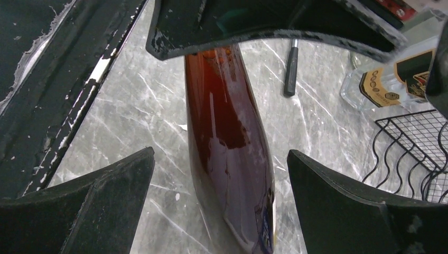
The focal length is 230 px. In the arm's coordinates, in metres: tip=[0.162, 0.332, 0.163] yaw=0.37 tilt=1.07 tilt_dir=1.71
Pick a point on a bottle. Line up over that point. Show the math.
Bottle: at (231, 162)
Going straight down, the gripper lands at: (214, 155)
Gap right in the image ≈ 0.012 m
Gap up in the image ≈ -0.006 m
Image right, in the arm's axes = (cos(yaw), sin(yaw)) = (cos(0.37), sin(0.37)) = (0.932, 0.362)
Image up, in the arm's axes = (-sin(yaw), cos(yaw)) = (-0.362, 0.932)
Move = gap right × image right + gap up × image up = 0.012 × (0.932, 0.362) + (-0.006) × (-0.362, 0.932) = (0.013, -0.001) m
New position = tip + move = (0.162, 0.332) + (0.013, -0.001) = (0.175, 0.331) m
Length of the move = √(0.013² + (-0.001)²) = 0.013 m
Lined up already (within 0.02 m)? 0.013 < 0.02, so yes
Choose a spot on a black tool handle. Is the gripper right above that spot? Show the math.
Black tool handle: at (291, 66)
Going straight down, the gripper lands at: (214, 155)
Gap right in the image ≈ 0.173 m
Gap up in the image ≈ 0.145 m
Image right, in the arm's axes = (cos(yaw), sin(yaw)) = (cos(0.37), sin(0.37)) = (0.932, 0.362)
Image up, in the arm's axes = (-sin(yaw), cos(yaw)) = (-0.362, 0.932)
Move = gap right × image right + gap up × image up = 0.173 × (0.932, 0.362) + 0.145 × (-0.362, 0.932) = (0.109, 0.198) m
New position = tip + move = (0.162, 0.332) + (0.109, 0.198) = (0.271, 0.530) m
Length of the move = √(0.109² + 0.198²) = 0.226 m
Lined up (within 0.02 m)? 0.226 ≥ 0.02, so no
